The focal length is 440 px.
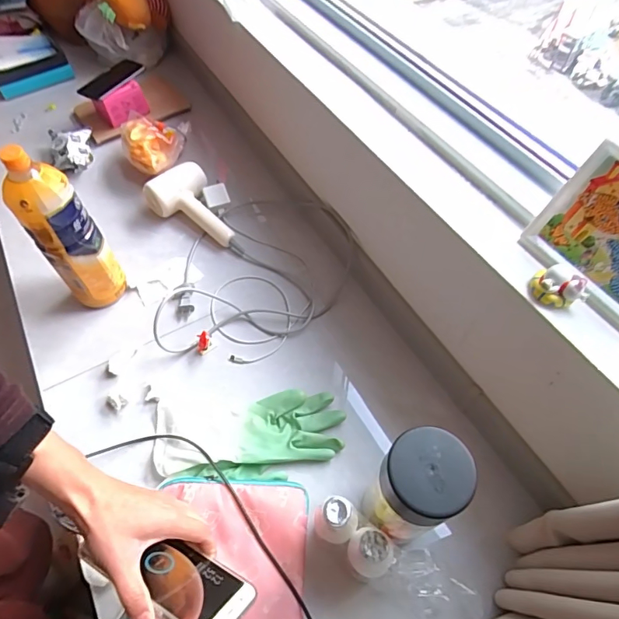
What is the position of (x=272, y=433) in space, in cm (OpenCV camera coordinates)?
(-5.5, 18.4, 65.4)

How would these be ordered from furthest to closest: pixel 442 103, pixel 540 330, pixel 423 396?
pixel 423 396 > pixel 442 103 > pixel 540 330

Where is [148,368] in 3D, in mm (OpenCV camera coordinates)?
(-265, 98, 728)

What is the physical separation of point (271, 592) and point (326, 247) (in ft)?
1.87

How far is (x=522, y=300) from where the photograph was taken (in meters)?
0.50

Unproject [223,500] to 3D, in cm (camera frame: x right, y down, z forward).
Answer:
(-11.5, 25.5, 58.8)

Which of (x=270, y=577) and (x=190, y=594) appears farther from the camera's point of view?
(x=270, y=577)

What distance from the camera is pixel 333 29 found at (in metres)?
0.79

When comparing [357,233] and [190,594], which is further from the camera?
[357,233]

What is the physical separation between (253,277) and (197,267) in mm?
112

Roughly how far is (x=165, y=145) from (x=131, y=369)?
515 millimetres

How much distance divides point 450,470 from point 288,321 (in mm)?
415

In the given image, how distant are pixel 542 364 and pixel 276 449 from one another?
1.216ft

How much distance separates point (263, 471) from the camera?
63.4 centimetres

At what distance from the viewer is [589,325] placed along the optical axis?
19.34 inches

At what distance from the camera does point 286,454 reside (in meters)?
0.64

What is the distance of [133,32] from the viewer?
3.709 ft

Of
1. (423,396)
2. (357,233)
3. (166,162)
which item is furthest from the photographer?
(166,162)

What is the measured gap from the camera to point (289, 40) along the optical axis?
0.80 metres

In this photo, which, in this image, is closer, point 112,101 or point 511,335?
point 511,335

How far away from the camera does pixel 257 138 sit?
101.3 cm

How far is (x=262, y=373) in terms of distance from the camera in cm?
72.2

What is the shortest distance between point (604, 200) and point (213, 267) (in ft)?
2.06
